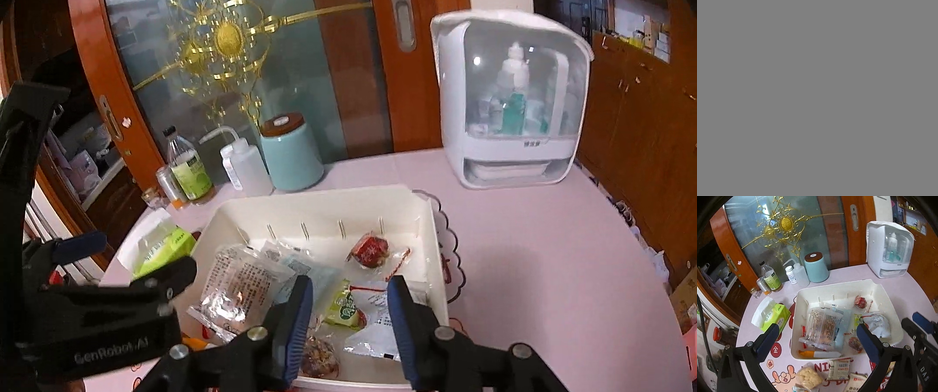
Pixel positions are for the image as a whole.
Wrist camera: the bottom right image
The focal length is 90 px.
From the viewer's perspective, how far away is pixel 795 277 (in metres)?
0.45

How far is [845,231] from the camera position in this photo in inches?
15.51

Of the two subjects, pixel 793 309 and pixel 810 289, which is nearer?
pixel 810 289

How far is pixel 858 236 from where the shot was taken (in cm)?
39.8

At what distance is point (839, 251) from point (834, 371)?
57.9 centimetres

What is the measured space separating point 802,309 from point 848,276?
0.30m

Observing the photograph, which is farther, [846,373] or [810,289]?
[810,289]

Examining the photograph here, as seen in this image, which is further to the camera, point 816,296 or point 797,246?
point 797,246

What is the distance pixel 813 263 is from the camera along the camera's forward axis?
0.40 metres

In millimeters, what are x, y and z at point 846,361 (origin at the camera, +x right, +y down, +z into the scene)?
(89, 191, 220)

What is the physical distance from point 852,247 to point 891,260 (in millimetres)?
241

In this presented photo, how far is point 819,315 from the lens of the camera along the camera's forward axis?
26.1cm

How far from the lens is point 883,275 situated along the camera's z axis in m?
0.39

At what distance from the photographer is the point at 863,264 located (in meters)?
0.51

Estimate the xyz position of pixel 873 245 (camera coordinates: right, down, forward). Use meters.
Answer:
(0.275, -0.254, 0.334)

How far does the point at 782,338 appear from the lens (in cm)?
32.4

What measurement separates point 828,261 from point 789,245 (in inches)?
9.98

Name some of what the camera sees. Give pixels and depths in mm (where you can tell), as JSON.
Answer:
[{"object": "white bin", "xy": [875, 286], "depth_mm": 318}, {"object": "white dispenser box", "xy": [891, 250]}, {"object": "crumbly packet", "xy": [809, 377], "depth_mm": 195}, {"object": "barcode packet", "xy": [839, 369], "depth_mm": 206}, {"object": "green tissue pack", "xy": [772, 316], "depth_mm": 315}, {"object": "teal canister", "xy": [816, 268], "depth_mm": 419}]
